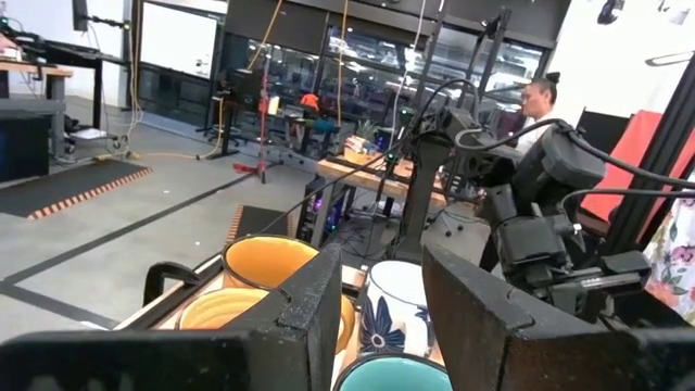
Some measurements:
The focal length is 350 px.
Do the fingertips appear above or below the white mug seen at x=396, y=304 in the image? In the image, the fingertips are above the white mug seen at x=396, y=304.
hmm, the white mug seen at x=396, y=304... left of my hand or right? I'm going with right.
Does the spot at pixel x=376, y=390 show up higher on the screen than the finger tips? No.
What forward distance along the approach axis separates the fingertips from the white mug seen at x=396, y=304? Roughly 7.2 inches.
